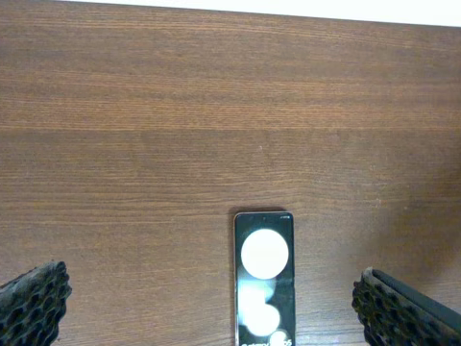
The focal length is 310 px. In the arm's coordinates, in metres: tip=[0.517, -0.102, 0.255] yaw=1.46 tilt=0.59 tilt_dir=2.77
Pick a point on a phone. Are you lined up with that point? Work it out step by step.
Phone: at (263, 238)
Going straight down, the gripper lands at: (177, 228)
Error right in the picture ≈ 0.100 m
Error up in the picture ≈ -0.011 m
Picture right, in the arm's axes = (cos(yaw), sin(yaw)) = (cos(1.46), sin(1.46)) = (0.111, 0.994)
Picture up, in the arm's axes = (-sin(yaw), cos(yaw)) = (-0.994, 0.111)
Move = error right × picture right + error up × picture up = 0.100 × (0.111, 0.994) + (-0.011) × (-0.994, 0.111) = (0.022, 0.098) m
Goal = tip + move = (0.517, -0.102) + (0.022, 0.098) = (0.539, -0.004) m
Length of the move = √(0.022² + 0.098²) = 0.100 m
Lined up (within 0.02 m)? 0.100 ≥ 0.02, so no
